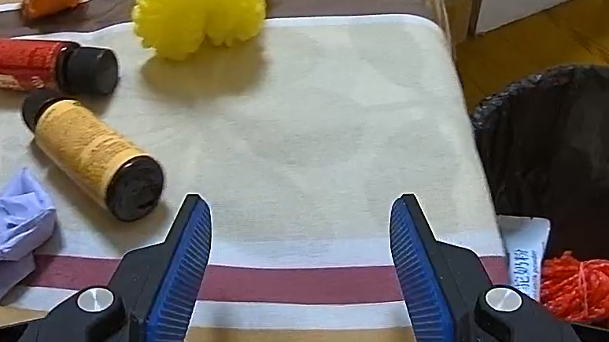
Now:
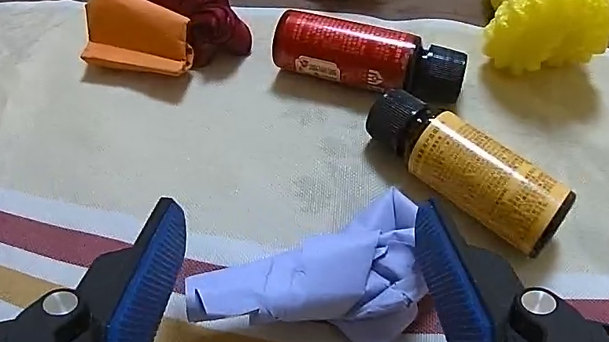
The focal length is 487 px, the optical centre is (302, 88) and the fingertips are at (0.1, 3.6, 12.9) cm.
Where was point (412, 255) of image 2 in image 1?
[6, 216]
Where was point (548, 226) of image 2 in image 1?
[110, 189]
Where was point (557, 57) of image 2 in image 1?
[218, 36]
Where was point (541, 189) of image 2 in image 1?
[107, 156]
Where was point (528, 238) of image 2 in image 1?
[102, 202]
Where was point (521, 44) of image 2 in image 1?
[168, 30]
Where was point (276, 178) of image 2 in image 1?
out of view
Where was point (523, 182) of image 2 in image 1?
[93, 151]
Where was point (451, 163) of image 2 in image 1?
[53, 142]
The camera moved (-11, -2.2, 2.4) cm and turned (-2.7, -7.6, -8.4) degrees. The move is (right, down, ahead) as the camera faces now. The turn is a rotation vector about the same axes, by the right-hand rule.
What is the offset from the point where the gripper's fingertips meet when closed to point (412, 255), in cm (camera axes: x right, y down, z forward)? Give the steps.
Same point in image 1: (6, 216)
Lens distortion: too large to triangulate
Depth by eye: about 12.2 cm
Right of the camera: about 3.0 cm
Down from the camera: about 4.5 cm
From the fingertips = (right, down, depth) - fingertips = (3.0, 4.5, 12.2) - (0.1, 3.6, 12.9) = (2.9, 0.9, -0.7) cm
Between the fingers? maybe
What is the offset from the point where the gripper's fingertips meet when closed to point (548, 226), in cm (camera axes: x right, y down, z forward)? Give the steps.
Same point in image 1: (110, 189)
Lens distortion: too large to triangulate
Depth by eye: about 12.0 cm
Right of the camera: about 6.9 cm
Down from the camera: about 3.9 cm
From the fingertips = (right, down, depth) - fingertips = (6.9, 3.9, 12.0) - (0.1, 3.6, 12.9) = (6.8, 0.3, -0.9) cm
Between the fingers? no
